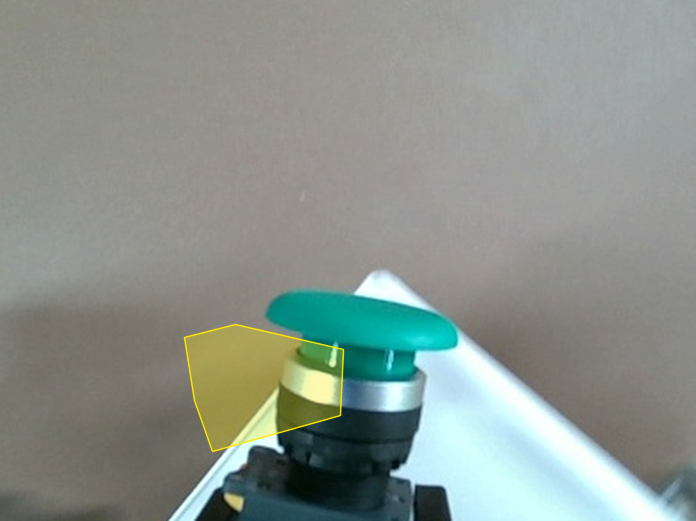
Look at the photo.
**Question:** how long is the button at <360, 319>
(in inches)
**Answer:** About 1.3 inches.

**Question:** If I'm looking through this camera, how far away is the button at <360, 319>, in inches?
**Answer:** About 5.3 inches.

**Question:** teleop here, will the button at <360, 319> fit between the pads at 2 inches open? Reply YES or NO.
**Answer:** YES.

